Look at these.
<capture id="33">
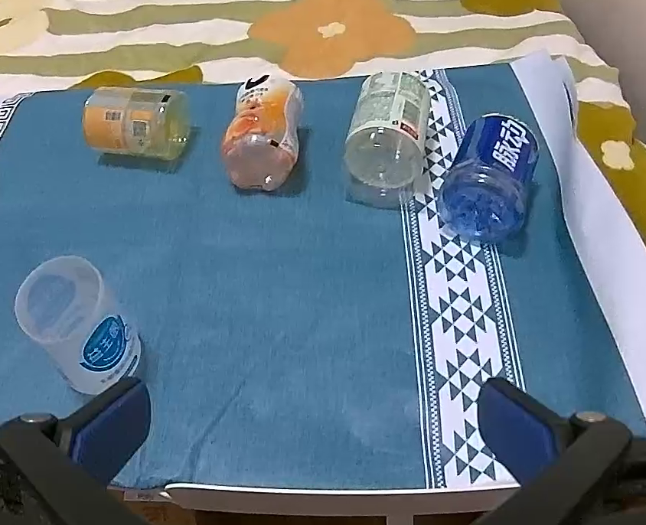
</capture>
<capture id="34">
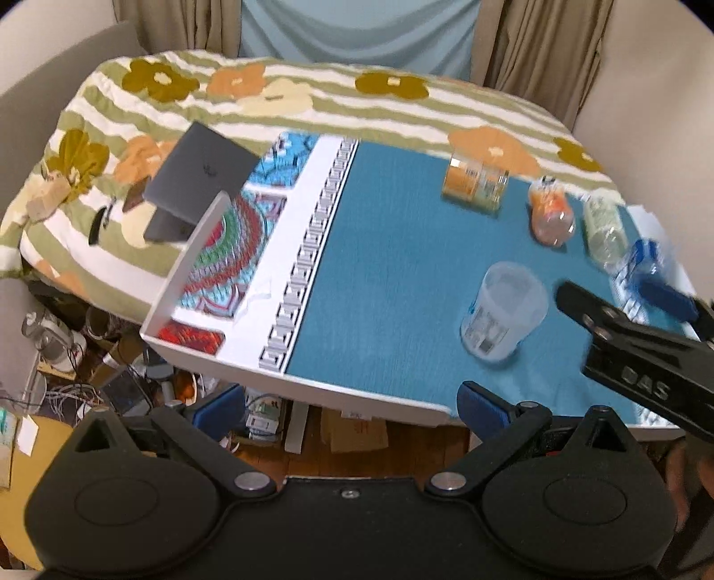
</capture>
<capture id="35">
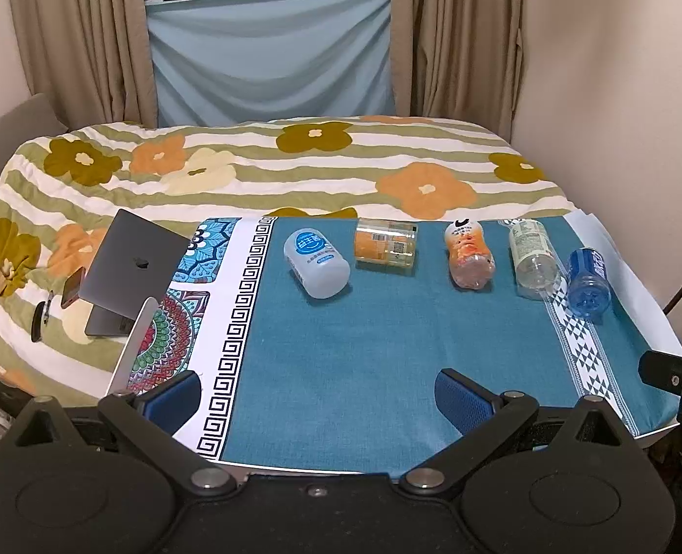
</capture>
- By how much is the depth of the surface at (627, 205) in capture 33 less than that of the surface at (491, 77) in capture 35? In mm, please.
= 784
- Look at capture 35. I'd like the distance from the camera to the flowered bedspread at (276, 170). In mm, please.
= 1085
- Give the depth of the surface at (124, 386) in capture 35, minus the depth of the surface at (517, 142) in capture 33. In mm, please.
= -67
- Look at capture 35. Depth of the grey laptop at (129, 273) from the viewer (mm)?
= 679
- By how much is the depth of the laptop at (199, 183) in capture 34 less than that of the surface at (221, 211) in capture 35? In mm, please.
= 339
